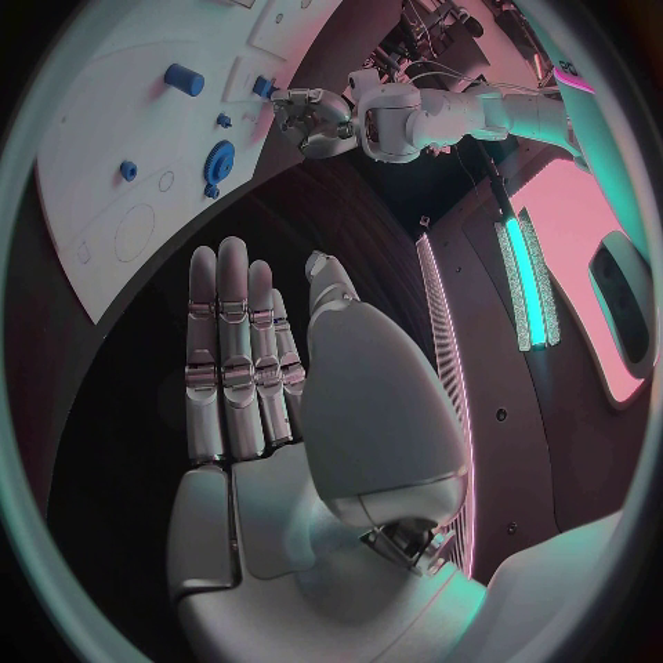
(1) Report the point-to-point distance between the point at column 457, row 329 and the point at column 170, row 221. (Unit: m) Answer in JSON.
Solution: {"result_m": 1.95}
(2) What depth would a depth sensor at the camera report for the point at column 442, row 217 in m? Answer in JSON.
Solution: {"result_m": 2.39}
(3) Which of these is closer to the viewer: the point at column 170, row 221 or the point at column 250, row 134? Answer in JSON.
Solution: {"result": "point at column 170, row 221"}
(4) Distance of the point at column 195, row 202 from camera < 0.11 m? Answer in JSON.
Solution: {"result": false}
